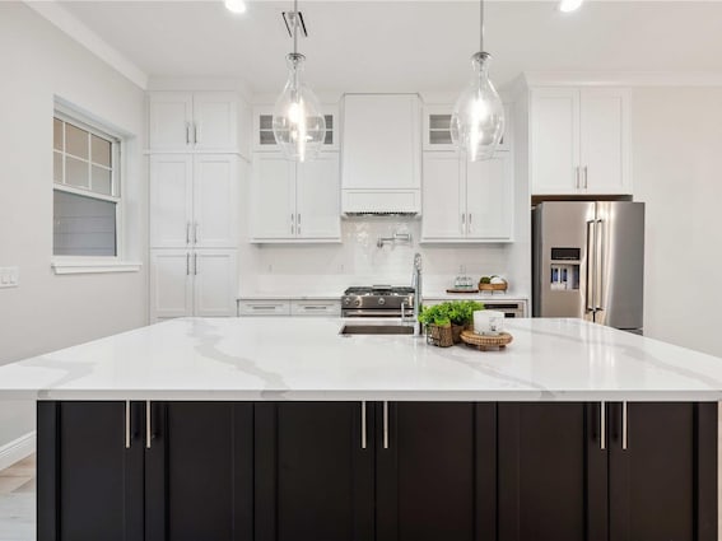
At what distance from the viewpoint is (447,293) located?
13.4ft

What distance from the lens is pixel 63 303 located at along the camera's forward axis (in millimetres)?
2926

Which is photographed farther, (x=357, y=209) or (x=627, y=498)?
(x=357, y=209)

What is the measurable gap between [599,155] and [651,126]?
0.59 metres

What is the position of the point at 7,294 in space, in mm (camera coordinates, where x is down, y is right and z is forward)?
(141, -2053, 2511)

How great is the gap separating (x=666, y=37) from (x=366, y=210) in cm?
274

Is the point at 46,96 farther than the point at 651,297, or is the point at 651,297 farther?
the point at 651,297

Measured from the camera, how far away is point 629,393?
1.08 meters

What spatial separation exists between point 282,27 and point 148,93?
1653 millimetres

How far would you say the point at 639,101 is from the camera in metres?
3.70

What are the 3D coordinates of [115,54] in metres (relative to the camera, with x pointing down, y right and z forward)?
(-1.73, -1.96, 3.42)

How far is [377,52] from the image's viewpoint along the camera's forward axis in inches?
132

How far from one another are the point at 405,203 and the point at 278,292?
162cm

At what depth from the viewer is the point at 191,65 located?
3607mm

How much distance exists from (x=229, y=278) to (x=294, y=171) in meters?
1.22

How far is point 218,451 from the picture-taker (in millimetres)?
1314

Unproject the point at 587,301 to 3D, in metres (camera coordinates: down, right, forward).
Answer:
(0.26, 1.91, 3.43)

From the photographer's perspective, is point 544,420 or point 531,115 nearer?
point 544,420

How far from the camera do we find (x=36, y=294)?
8.88ft

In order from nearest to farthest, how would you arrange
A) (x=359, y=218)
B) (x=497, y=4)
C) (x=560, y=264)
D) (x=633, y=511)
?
(x=633, y=511) → (x=497, y=4) → (x=560, y=264) → (x=359, y=218)

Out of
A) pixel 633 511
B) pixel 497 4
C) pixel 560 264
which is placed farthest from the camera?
pixel 560 264

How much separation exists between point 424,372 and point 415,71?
10.4 feet

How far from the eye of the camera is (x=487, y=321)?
1.60m
